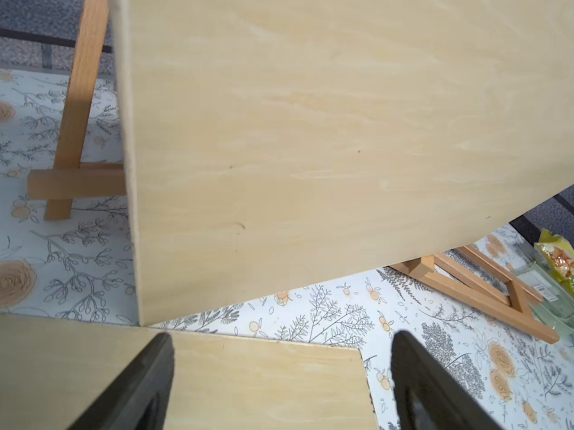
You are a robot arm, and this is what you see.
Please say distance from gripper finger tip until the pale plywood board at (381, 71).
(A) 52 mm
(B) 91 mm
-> B
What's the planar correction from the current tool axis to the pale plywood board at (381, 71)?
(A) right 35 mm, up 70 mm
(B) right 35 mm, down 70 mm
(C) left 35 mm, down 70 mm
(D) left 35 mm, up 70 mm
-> A
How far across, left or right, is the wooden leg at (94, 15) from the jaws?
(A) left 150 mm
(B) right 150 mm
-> A
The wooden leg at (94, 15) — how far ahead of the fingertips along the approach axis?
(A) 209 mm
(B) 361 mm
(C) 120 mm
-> A
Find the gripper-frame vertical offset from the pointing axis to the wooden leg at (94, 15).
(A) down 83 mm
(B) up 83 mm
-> B
